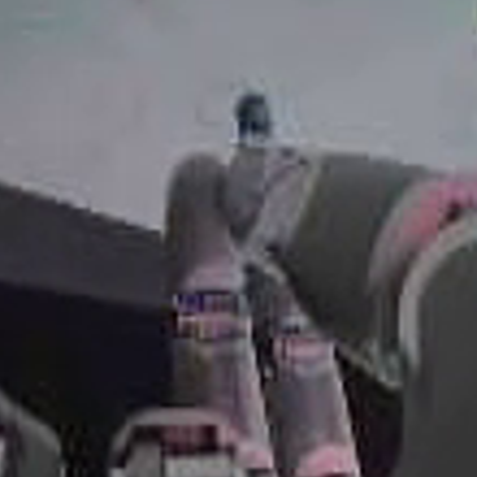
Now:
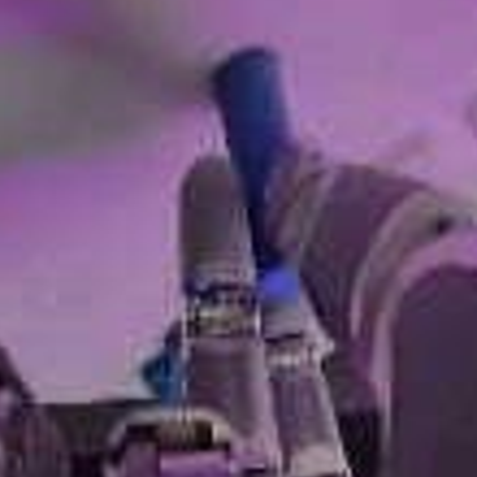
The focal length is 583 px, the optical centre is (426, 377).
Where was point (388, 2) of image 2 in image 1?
out of view
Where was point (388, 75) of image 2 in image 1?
out of view
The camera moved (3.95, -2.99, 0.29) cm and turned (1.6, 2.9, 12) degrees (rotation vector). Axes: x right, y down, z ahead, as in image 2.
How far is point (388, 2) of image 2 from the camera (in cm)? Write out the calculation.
Match in image 1: out of view, so can't triangulate
Estimated depth ≈ 14.4 cm
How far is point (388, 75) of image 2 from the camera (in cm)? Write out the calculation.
Match in image 1: out of view, so can't triangulate
Estimated depth ≈ 17.3 cm
